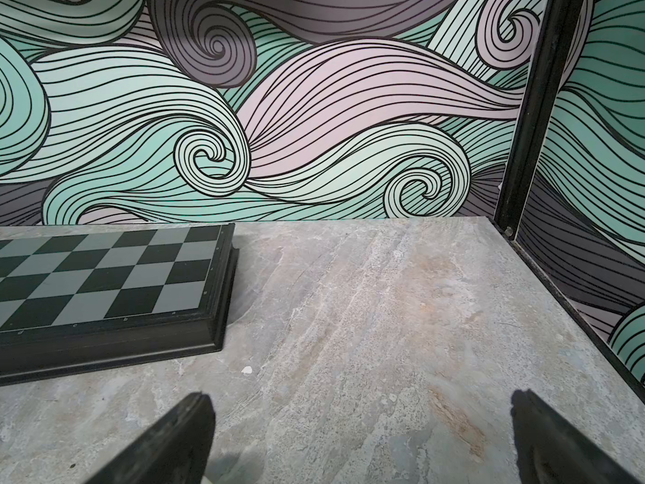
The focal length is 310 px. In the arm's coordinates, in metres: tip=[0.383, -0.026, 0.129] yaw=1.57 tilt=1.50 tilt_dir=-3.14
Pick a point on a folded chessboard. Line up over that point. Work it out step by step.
Folded chessboard: at (65, 284)
Where the gripper would land: below the image
Offset right in the image ~ -0.271 m
Offset up in the image ~ 0.162 m
Image right, in the arm's axes = (cos(yaw), sin(yaw)) = (cos(1.57), sin(1.57)) = (0.001, 1.000)
Image up, in the arm's axes = (-sin(yaw), cos(yaw)) = (-1.000, 0.001)
Move = offset right * image right + offset up * image up = -0.271 * (0.001, 1.000) + 0.162 * (-1.000, 0.001) = (-0.162, -0.271) m
Goal = tip + move = (0.383, -0.026) + (-0.162, -0.271) = (0.221, -0.297) m
Length of the move = sqrt((-0.162)**2 + (-0.271)**2) = 0.316 m
Lined up already (within 0.02 m)? 0.316 >= 0.02, so no
